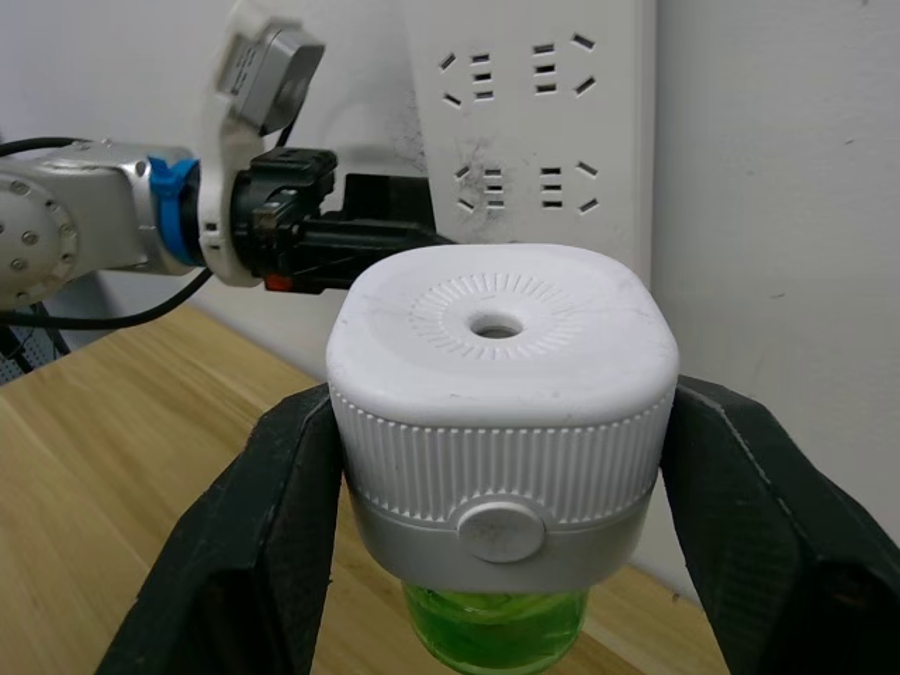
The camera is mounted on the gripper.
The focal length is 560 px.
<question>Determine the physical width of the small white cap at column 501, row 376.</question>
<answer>Best guess: 4.8 centimeters.</answer>
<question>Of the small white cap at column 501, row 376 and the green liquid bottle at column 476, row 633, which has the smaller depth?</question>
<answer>The small white cap.</answer>
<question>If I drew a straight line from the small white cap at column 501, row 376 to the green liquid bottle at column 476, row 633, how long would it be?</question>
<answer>5.4 centimeters</answer>
